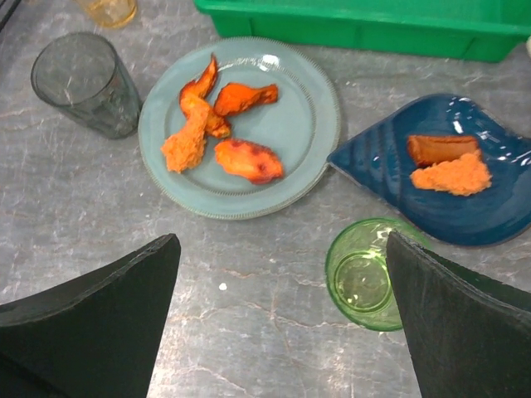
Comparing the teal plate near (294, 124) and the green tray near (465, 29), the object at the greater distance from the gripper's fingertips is the green tray.
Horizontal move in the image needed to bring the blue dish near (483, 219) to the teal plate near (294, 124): left.
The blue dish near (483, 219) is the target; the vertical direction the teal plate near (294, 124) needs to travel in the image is down.
